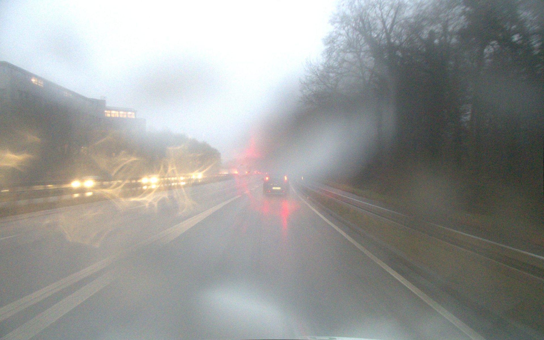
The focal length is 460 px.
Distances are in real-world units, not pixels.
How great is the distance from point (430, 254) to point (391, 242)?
1813 millimetres

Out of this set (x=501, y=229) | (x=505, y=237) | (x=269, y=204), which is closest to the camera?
(x=505, y=237)

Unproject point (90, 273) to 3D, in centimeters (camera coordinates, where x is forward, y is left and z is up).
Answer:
(677, 275, -150)

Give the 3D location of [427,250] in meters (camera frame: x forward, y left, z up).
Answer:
(8.52, -2.81, -1.48)

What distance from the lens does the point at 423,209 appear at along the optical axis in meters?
19.8

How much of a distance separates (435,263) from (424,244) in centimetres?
155

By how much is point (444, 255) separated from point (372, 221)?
5.19 meters

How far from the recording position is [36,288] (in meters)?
5.71

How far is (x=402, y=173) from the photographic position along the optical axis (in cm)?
3273

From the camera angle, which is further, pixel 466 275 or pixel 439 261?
pixel 439 261

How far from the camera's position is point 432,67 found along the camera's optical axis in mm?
30719

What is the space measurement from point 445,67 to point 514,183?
1790 cm

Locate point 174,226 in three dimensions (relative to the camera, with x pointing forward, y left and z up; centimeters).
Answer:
(1199, 269, -149)

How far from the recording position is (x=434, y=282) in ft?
22.5

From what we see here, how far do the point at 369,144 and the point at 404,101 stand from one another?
1211 inches

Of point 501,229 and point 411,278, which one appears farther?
point 501,229

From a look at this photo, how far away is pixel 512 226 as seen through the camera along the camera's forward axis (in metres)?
13.3

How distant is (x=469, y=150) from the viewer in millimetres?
18328

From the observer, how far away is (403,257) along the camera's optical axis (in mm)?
8197

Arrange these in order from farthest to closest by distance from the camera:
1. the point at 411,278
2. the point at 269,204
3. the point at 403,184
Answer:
the point at 403,184, the point at 269,204, the point at 411,278

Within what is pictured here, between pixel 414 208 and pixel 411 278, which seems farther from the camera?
pixel 414 208

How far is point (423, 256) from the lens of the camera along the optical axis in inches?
314

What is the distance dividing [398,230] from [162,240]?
18.3ft
